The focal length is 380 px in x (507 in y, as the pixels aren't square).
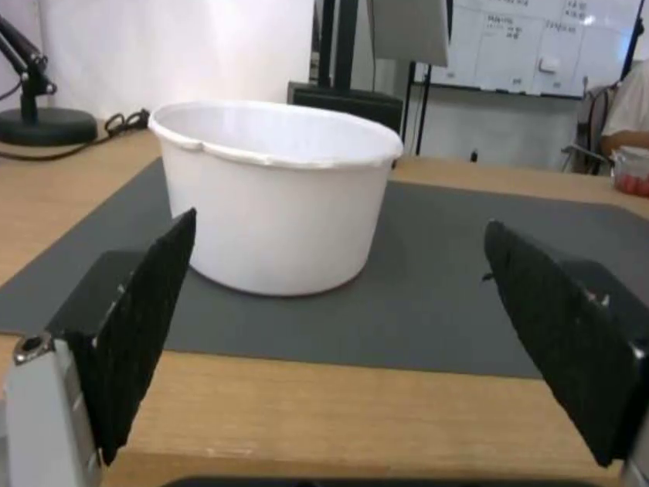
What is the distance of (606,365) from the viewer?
3.18 inches

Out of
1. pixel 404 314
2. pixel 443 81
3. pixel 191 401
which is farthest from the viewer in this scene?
pixel 443 81

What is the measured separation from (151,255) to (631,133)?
2288mm

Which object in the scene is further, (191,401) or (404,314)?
(404,314)

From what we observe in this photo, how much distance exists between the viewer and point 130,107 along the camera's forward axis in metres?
0.751

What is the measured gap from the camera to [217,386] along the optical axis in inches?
8.76

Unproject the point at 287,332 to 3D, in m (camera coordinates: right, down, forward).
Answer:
(-0.027, 0.048, 0.268)

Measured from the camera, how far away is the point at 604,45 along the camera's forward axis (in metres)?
2.773

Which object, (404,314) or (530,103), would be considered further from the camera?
(530,103)

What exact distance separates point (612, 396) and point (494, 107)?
10.913 feet

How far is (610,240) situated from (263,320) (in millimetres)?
492

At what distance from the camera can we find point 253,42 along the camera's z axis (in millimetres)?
746

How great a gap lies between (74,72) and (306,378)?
0.759 m

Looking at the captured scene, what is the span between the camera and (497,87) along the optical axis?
2787mm

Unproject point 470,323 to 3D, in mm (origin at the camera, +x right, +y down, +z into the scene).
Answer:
(117, 48, 307)

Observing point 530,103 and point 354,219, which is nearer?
point 354,219

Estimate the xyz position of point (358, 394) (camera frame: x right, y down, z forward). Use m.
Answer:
(0.020, 0.069, 0.232)

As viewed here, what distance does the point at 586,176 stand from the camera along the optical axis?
856 millimetres

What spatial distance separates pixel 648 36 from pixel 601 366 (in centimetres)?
367.8

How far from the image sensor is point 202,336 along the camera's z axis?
25.2cm

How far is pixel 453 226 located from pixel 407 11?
1.533m

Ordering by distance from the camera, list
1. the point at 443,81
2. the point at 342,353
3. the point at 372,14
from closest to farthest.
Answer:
1. the point at 342,353
2. the point at 372,14
3. the point at 443,81

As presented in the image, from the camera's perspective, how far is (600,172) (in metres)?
1.974
